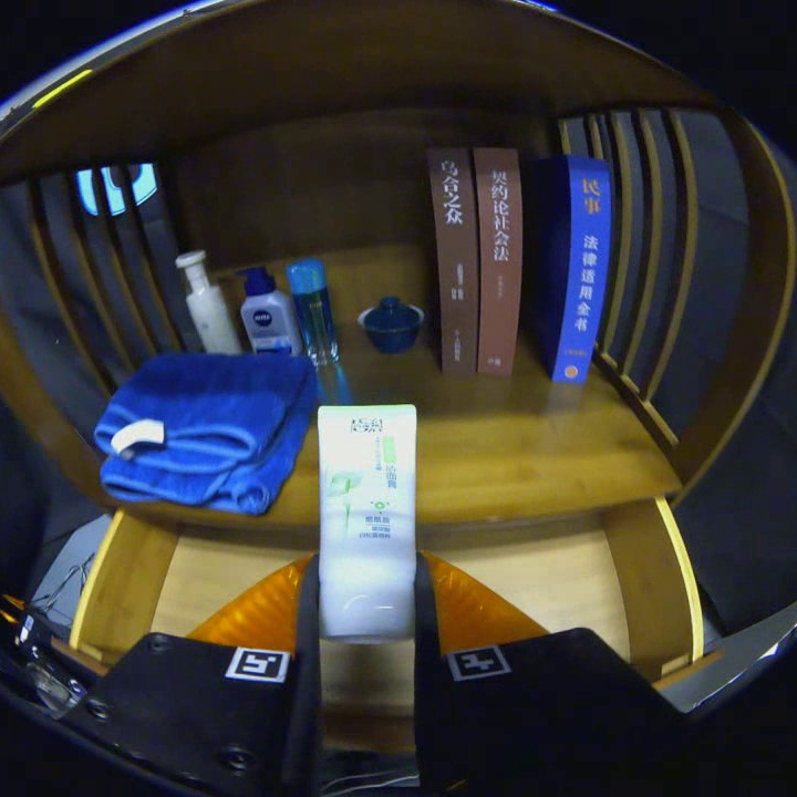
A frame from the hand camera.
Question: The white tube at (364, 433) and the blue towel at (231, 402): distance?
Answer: About 6.7 inches

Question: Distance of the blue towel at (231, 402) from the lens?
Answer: About 10.8 inches

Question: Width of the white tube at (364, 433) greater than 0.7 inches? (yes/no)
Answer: Yes

